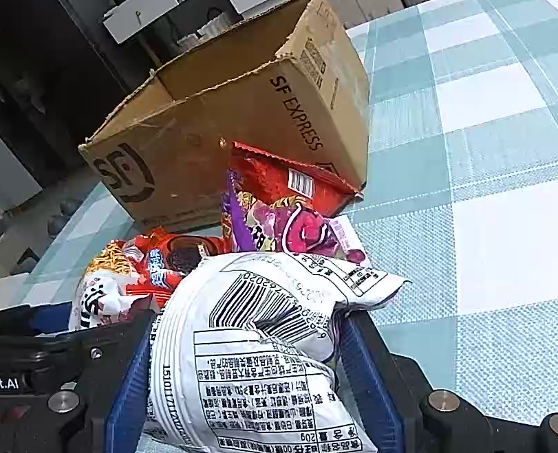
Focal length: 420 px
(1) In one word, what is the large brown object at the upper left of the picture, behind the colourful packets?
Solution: Box
(2) camera to point 163,0 longer than camera to the box at pixel 232,127? Reply YES or NO.
Solution: YES.
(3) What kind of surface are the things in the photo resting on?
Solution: They are resting on a table covered with a blue-green and white checked cloth.
(4) Please identify which of point 265,451 and point 427,287 is nearest the camera.
Solution: Point 265,451.
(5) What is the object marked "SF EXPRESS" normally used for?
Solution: Shipping parcels
